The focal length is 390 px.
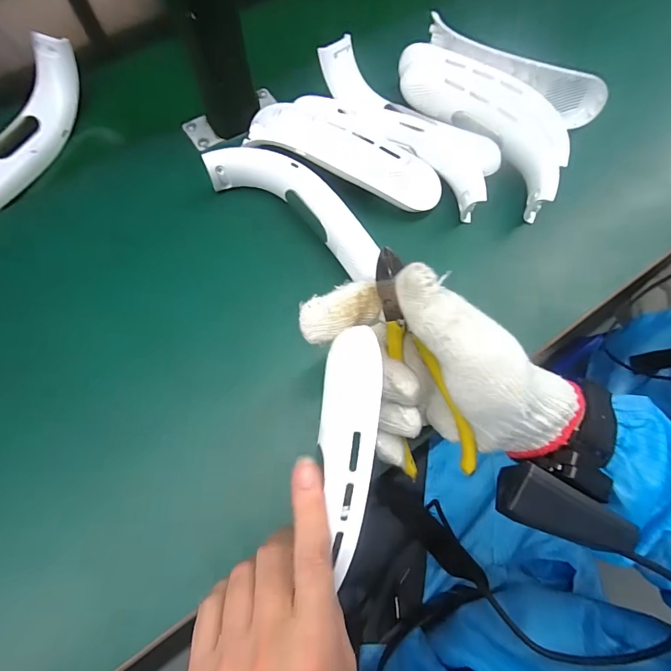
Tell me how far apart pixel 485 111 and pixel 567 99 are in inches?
4.48

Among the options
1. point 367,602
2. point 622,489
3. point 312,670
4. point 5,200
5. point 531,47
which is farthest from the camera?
point 531,47

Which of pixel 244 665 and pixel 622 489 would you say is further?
pixel 622 489

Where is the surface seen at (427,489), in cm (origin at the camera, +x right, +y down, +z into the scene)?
(11.8, 19.8, 49.8)

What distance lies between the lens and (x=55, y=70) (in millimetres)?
379

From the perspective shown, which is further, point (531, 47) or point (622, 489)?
point (531, 47)

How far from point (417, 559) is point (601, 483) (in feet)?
0.92

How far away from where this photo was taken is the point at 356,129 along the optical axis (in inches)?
14.17

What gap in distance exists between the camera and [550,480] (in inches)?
8.54

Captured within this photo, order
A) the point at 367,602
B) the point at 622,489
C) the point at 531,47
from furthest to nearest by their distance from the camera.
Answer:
the point at 531,47, the point at 367,602, the point at 622,489

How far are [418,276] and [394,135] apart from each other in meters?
0.24

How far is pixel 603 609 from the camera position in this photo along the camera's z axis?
31.4cm

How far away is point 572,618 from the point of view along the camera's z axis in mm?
310

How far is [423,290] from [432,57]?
326 mm

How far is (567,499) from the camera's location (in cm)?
21.4

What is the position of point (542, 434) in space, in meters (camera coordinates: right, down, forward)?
(0.122, 0.058, 0.228)

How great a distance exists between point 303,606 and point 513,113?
0.42 m

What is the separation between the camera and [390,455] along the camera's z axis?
0.23 m

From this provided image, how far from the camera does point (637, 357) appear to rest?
0.64 m

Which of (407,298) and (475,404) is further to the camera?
(475,404)

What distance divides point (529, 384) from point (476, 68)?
0.34 m

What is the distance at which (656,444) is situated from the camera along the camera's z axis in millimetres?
234

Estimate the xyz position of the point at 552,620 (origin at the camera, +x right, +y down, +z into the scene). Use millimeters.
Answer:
(176, 230, 313)
